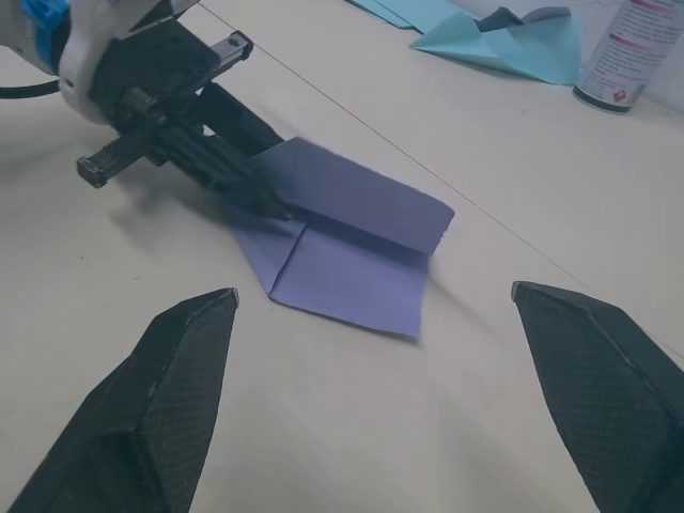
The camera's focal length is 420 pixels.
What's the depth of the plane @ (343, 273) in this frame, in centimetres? 21.0 centimetres
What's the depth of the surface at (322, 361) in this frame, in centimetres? 17.7 centimetres
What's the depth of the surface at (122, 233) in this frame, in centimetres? 20.5 centimetres
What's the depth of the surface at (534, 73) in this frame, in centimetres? 47.2 centimetres
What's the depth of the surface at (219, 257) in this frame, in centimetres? 20.6 centimetres
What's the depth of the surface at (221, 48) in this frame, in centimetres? 21.5 centimetres
